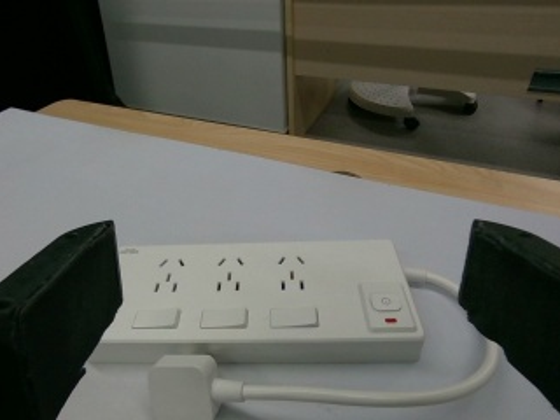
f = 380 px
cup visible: Nope.
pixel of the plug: 184,385
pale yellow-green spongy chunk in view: Nope.
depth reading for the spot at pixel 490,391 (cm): 22.4
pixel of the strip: 263,303
